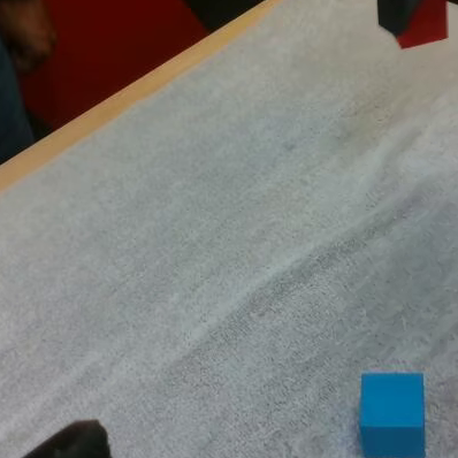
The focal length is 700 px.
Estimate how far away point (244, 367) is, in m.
0.510
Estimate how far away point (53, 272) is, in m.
0.600
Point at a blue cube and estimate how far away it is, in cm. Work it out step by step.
Location: (391, 414)
Endpoints: (359, 415), (425, 415)
Apparent size = 425 - 359 = 66 px
Real size: about 4.0 cm
Distance from the camera = focal length * real size / apparent size = 700 * 4.0 / 66 = 42.4 cm
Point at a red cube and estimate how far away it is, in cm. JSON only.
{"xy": [424, 17], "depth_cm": 52.0}
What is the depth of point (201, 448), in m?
0.471
